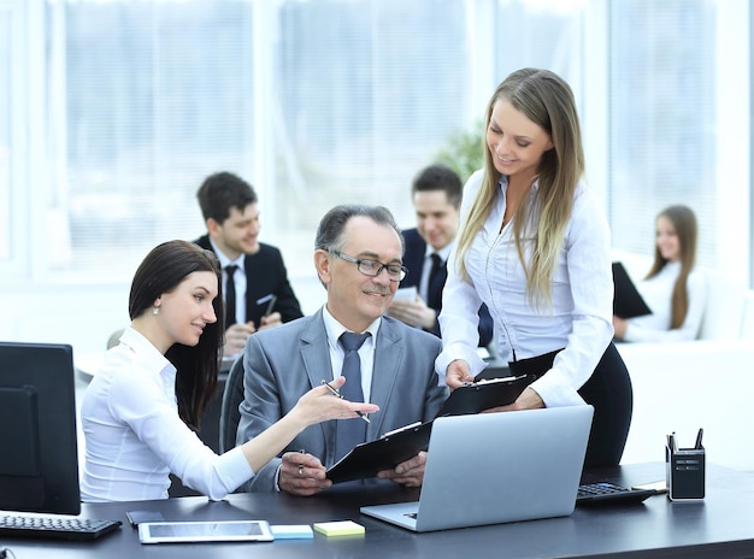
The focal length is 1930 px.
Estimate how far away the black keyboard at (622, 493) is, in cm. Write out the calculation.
Edges: (576, 494), (661, 492)
Actual size: about 18.3 cm
Apparent size = sqrt((661 - 576)^2 + (494 - 492)^2) = 85 px
Distance from the camera = focal length * actual size / apparent size = 1930 * 18.3 / 85 = 415.5 cm
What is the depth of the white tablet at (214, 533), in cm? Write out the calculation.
Edges: (138, 533), (271, 530)
Actual size: about 25.9 cm
Apparent size = sqrt((271 - 138)^2 + (533 - 530)^2) = 133 px
Distance from the camera = focal length * actual size / apparent size = 1930 * 25.9 / 133 = 375.8 cm
